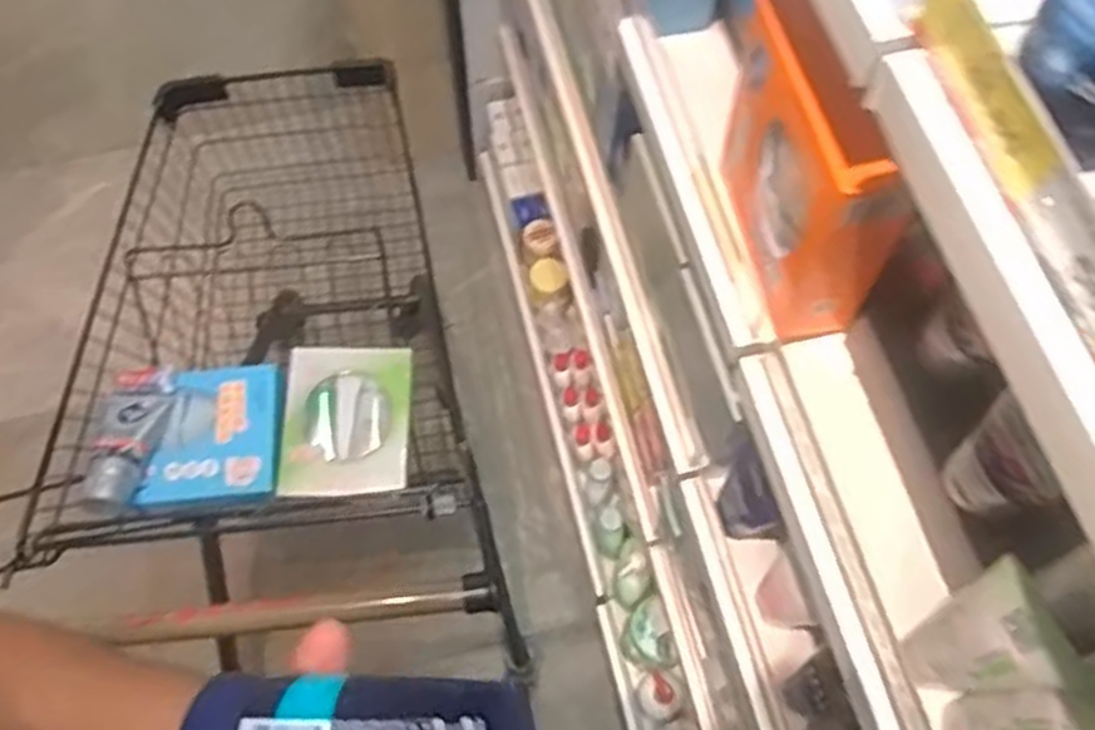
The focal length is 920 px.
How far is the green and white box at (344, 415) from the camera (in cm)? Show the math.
Opposite edges: (342, 347), (342, 499)
True size: about 16.4 cm
Size in pixels = 499 - 347 = 152 px
Depth = focal length * true size / size in pixels = 920 * 16.4 / 152 = 99.3 cm
